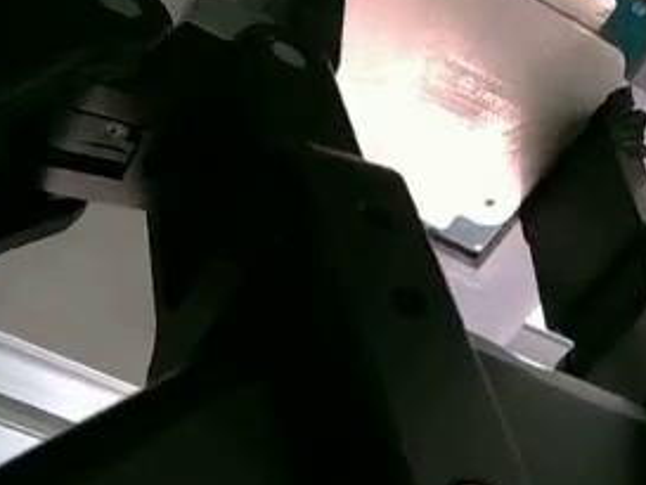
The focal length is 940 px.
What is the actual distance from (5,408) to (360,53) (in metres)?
0.140

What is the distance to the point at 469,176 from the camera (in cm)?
14.9

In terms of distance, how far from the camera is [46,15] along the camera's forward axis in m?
0.099

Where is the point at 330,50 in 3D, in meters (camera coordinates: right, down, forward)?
(0.001, -0.024, 0.118)

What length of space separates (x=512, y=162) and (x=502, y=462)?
8.5 centimetres

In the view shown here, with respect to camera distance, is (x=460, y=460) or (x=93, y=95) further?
(x=93, y=95)

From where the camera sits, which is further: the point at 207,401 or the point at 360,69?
the point at 360,69

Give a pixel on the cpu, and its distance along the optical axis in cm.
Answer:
(457,76), 13.9 cm

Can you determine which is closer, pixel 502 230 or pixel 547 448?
pixel 547 448

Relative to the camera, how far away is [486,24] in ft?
0.438

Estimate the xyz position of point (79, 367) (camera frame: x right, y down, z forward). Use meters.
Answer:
(-0.054, 0.028, 0.220)

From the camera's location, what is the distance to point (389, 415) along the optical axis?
68 mm

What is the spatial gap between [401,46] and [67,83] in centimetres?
5.6

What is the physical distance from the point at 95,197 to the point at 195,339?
0.021 m

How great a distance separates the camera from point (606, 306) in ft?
0.415

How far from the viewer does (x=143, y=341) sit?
0.203 meters

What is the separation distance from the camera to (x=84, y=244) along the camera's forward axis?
7.37 inches

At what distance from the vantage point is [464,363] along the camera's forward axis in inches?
3.01
